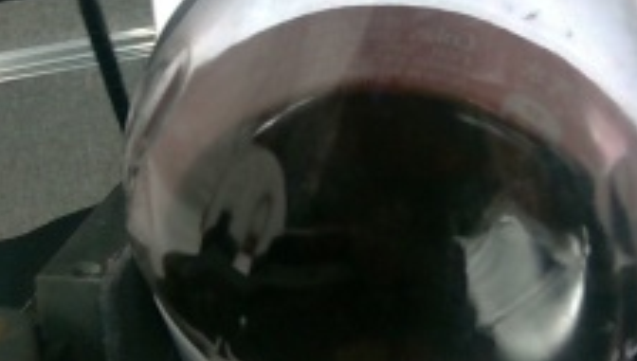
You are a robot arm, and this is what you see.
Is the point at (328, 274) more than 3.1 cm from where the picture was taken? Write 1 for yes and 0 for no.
1

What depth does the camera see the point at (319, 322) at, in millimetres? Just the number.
62

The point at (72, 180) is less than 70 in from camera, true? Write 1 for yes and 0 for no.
1

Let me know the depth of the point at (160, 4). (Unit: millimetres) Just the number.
346

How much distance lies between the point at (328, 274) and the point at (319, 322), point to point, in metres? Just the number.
0.005

